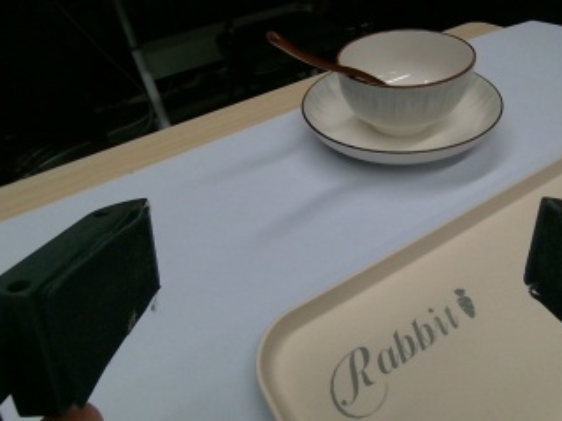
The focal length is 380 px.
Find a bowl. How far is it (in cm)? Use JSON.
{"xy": [422, 60], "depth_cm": 36.0}
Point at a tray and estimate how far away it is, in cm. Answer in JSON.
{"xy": [353, 363], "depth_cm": 20.5}
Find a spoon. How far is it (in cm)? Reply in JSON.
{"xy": [280, 41], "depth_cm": 24.7}
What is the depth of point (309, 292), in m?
0.245
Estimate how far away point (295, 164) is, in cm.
34.8
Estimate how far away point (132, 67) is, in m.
1.710
